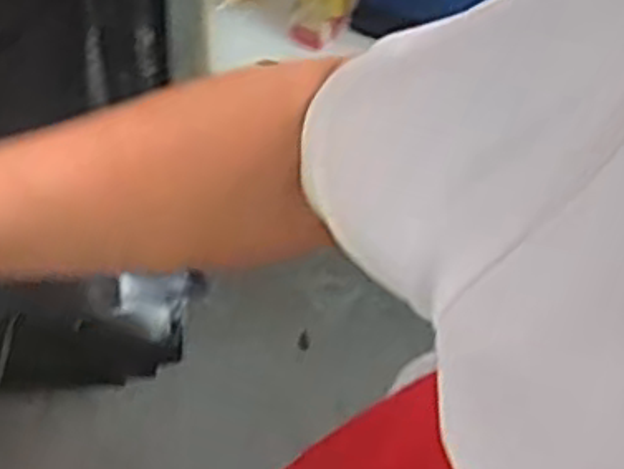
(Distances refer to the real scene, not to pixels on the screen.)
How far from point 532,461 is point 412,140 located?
110 millimetres

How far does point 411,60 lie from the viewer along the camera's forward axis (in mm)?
339

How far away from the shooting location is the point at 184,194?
1.216 feet

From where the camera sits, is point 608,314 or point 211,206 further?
point 211,206

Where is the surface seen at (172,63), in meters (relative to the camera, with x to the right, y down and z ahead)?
(-0.174, -0.214, 1.145)

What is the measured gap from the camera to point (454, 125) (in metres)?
0.288

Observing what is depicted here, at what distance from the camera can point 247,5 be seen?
1303 mm

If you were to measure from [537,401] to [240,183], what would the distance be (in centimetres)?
16.8

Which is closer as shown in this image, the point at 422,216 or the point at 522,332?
the point at 522,332

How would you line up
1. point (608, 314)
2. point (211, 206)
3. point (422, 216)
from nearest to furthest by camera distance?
point (608, 314) → point (422, 216) → point (211, 206)

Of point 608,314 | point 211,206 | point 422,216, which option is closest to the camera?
point 608,314

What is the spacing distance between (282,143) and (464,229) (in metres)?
0.139

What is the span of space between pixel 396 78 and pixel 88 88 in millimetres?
867

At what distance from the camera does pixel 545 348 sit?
0.244 m

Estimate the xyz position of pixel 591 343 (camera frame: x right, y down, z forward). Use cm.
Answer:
(6.7, 2.6, 23.7)

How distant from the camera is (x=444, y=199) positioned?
0.903 ft

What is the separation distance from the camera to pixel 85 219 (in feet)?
1.178

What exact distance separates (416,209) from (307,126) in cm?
10.8

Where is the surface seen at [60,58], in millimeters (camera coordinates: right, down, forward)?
(-314, -220, 1125)

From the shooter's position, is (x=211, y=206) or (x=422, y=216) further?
(x=211, y=206)

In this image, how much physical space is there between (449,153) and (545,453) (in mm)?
89

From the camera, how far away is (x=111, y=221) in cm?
36.4

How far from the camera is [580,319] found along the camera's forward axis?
0.237 m
